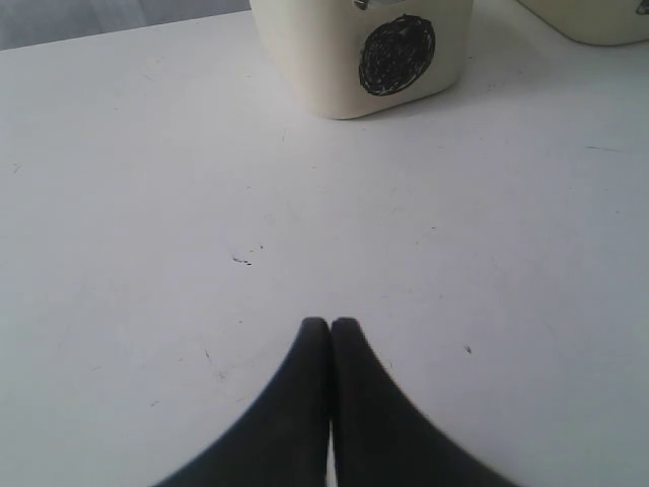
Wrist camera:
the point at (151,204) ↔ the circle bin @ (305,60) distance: 15.8 centimeters.
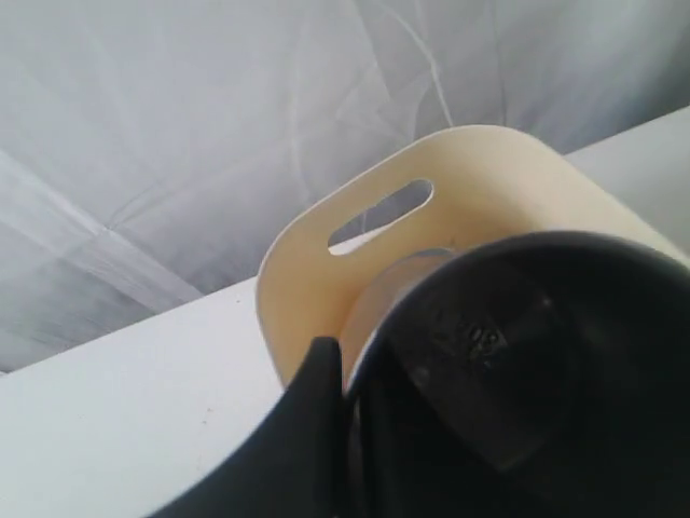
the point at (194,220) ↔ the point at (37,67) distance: 18.3 centimeters.
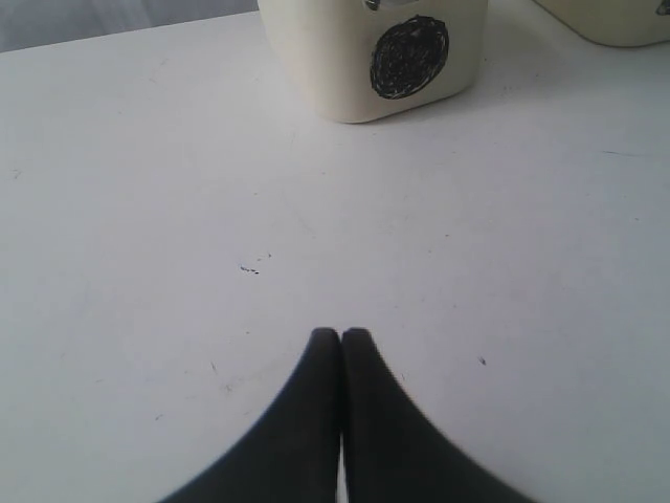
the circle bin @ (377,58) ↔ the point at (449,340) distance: 21.4 centimeters.
